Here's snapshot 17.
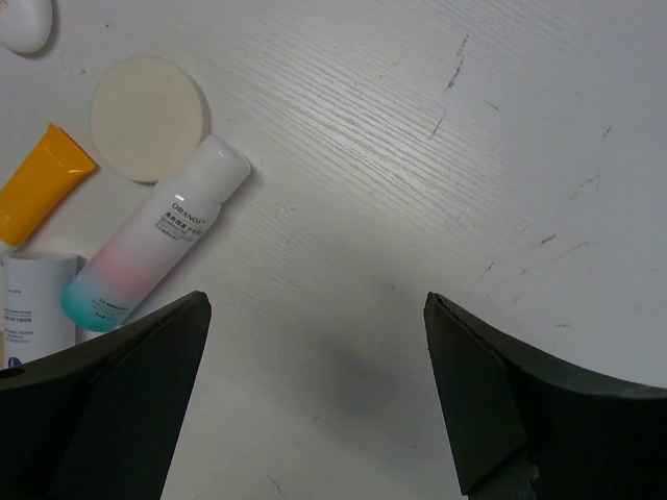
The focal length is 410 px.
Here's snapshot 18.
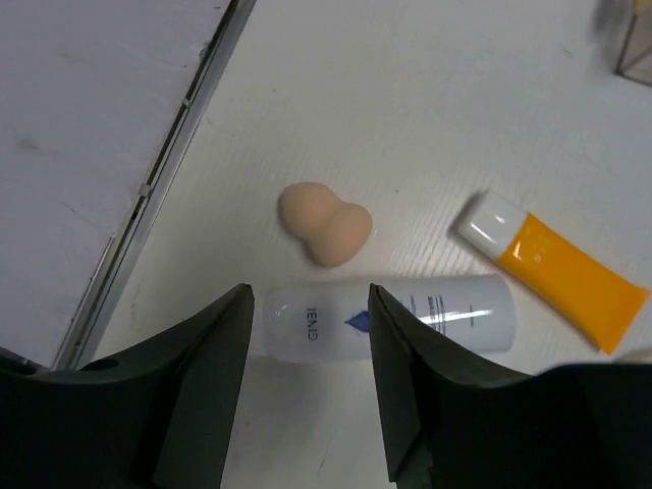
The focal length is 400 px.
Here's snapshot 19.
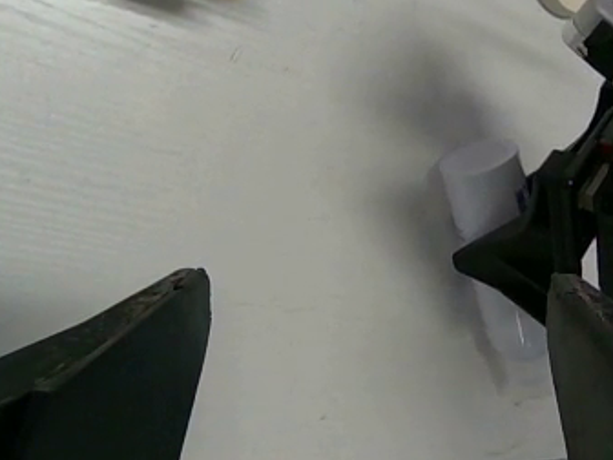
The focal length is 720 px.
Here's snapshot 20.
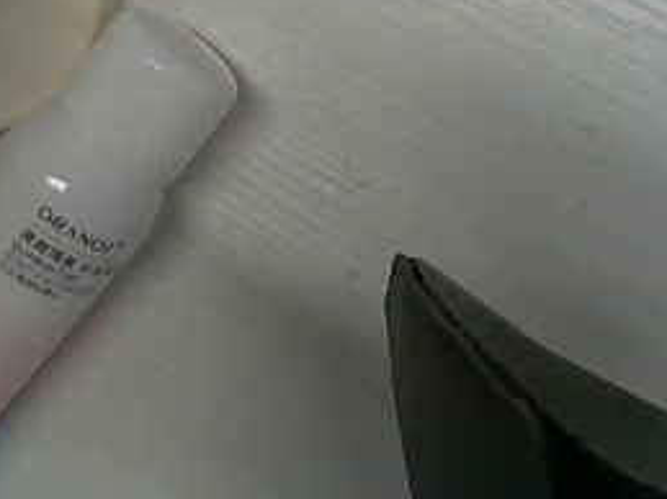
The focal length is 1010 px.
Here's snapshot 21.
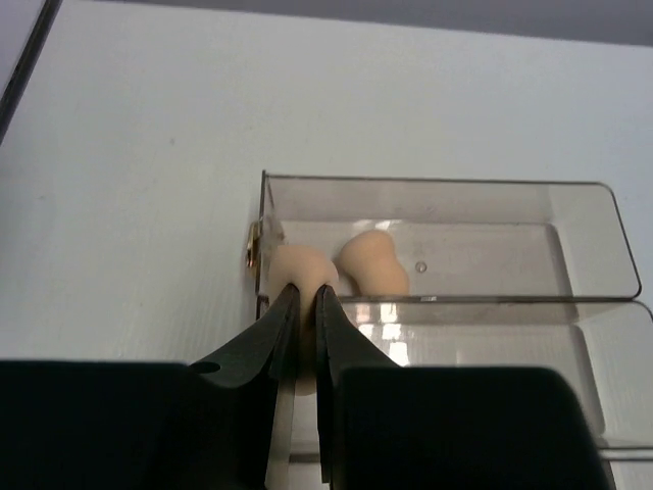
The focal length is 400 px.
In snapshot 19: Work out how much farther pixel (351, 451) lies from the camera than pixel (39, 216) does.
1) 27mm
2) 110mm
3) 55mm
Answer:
2)
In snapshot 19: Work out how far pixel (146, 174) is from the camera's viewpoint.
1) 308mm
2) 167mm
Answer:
1)
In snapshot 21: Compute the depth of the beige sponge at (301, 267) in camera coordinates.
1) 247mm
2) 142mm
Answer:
2)
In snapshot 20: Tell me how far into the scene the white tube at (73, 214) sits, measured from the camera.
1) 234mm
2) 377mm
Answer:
1)
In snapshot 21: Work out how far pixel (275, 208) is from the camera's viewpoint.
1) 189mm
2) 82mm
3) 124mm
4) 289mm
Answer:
4)
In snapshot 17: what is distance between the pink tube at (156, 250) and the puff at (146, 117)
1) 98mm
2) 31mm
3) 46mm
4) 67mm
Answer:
1)
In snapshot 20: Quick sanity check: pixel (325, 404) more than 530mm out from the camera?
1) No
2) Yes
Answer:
1)
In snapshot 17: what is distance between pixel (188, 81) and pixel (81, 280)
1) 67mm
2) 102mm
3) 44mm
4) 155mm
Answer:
4)
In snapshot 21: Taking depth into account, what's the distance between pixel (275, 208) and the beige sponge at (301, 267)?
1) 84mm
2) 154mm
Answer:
2)
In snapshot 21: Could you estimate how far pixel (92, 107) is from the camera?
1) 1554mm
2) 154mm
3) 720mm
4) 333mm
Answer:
4)
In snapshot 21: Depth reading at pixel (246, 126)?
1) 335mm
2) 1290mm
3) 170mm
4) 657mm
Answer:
1)
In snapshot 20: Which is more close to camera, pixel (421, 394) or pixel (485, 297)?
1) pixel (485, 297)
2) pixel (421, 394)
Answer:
2)
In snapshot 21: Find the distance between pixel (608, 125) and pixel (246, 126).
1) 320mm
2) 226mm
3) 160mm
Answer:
1)
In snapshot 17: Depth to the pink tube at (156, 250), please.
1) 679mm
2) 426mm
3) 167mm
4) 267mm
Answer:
4)
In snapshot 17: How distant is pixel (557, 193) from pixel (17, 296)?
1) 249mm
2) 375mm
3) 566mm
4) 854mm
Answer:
2)
